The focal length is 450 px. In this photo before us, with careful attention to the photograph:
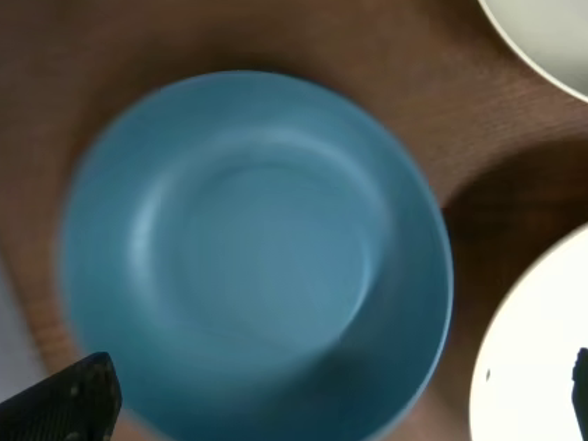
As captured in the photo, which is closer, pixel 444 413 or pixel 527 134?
pixel 527 134

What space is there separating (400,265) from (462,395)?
0.285 feet

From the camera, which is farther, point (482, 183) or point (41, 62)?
point (41, 62)

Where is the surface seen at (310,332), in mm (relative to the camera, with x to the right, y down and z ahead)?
(11, 66, 270)

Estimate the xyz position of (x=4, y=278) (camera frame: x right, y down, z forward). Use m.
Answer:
(-0.189, 0.038, 0.316)

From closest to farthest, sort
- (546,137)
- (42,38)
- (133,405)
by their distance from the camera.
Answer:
(546,137)
(133,405)
(42,38)

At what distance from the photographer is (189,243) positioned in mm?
281

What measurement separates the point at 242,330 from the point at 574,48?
0.787ft

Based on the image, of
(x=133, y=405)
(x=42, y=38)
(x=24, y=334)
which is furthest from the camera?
(x=24, y=334)

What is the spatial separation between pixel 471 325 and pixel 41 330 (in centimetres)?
27.4

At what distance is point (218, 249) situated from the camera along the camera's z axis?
0.908ft

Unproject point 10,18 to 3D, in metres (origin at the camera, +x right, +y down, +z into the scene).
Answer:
(-0.174, -0.125, 0.292)

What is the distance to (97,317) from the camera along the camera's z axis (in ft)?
0.868

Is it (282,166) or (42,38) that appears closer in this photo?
(282,166)

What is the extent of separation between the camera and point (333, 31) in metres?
0.245

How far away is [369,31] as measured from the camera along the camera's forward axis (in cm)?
24.0

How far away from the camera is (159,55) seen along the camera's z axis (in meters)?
0.271

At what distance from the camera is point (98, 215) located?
0.258m

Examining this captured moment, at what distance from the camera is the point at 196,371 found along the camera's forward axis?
0.917 ft

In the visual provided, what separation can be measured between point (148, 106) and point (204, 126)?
34 millimetres

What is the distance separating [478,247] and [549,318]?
5.4 centimetres

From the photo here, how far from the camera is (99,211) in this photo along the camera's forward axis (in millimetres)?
258

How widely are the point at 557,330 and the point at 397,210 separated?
11.1 centimetres
